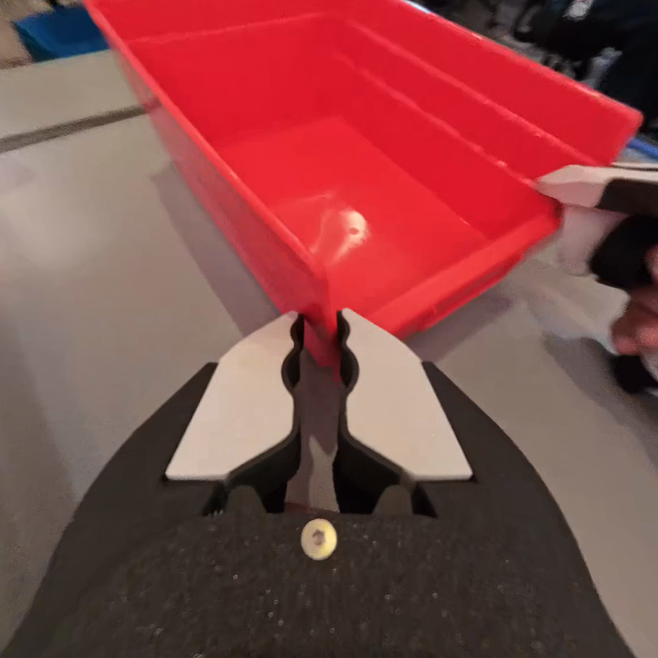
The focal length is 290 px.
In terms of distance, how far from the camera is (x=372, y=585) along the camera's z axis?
0.043 meters

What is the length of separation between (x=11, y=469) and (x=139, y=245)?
0.161m

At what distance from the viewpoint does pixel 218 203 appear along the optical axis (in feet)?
0.563

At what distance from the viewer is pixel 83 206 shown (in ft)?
0.808

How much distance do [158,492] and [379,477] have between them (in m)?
0.047

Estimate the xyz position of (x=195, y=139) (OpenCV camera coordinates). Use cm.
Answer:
(-5.9, -8.3, 13.0)

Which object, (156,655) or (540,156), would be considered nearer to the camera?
(156,655)

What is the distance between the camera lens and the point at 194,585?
1.68 inches

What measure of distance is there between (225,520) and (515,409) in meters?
0.189

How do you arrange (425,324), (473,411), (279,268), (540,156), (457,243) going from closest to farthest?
(473,411) < (279,268) < (425,324) < (540,156) < (457,243)

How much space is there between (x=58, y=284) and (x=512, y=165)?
0.335 m

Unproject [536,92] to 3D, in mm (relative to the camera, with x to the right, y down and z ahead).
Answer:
(130, -148, 191)

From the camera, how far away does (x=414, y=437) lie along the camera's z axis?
7.0 centimetres

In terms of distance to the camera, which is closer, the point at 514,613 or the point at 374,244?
the point at 514,613

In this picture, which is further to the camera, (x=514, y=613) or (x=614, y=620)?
(x=614, y=620)

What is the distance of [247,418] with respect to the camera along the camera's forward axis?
7.4 cm

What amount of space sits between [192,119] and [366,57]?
0.543 feet

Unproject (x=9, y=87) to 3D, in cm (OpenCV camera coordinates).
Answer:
(-36.3, -27.3, 33.2)

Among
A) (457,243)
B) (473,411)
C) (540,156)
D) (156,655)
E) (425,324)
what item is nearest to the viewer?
(156,655)

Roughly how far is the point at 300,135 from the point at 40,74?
337mm

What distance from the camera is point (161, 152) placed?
0.292 m

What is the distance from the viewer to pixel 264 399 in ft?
0.262

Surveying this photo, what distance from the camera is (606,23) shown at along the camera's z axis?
1.254 m
